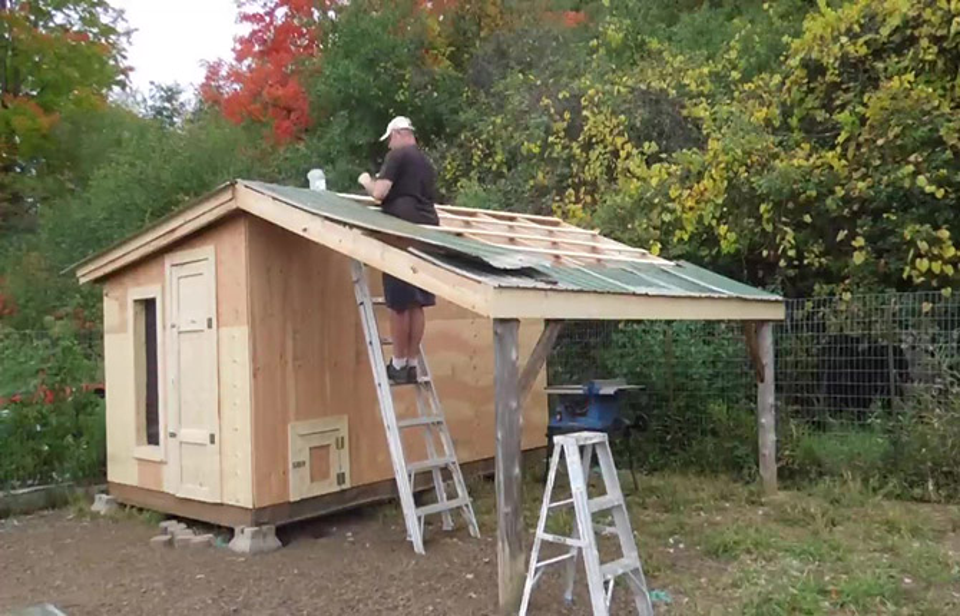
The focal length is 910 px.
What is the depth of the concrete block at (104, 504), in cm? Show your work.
Endpoints: (90, 506), (118, 506)
Real size ≈ 24.8 cm
Size in pixels = 118 - 90 = 28 px
Depth = focal length · real size / size in pixels = 910 · 24.8 / 28 = 806.0 cm
